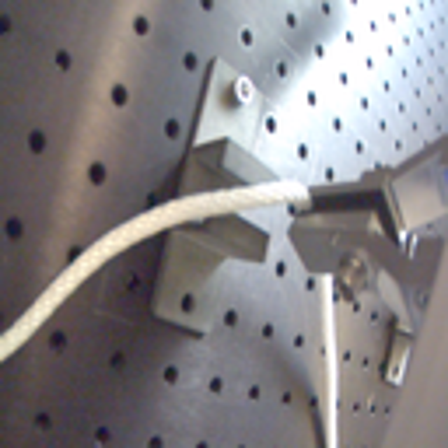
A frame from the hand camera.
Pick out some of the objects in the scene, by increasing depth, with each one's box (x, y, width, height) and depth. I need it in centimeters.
- white cord: [0, 182, 312, 182], 11.8 cm
- gray metal bracket: [154, 60, 119, 276], 15.9 cm
- silver metal bolt: [234, 74, 22, 31], 16.1 cm

